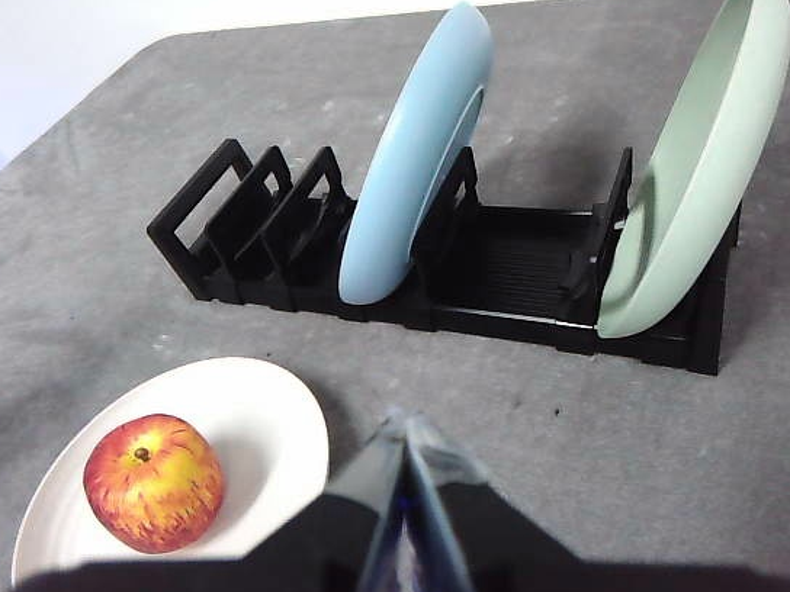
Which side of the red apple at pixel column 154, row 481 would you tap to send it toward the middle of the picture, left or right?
Left

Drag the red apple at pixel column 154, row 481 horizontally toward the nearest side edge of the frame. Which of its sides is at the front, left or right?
Left

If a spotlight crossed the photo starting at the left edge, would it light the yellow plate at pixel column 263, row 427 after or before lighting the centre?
Before

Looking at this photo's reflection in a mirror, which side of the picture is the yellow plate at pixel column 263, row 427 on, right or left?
Right

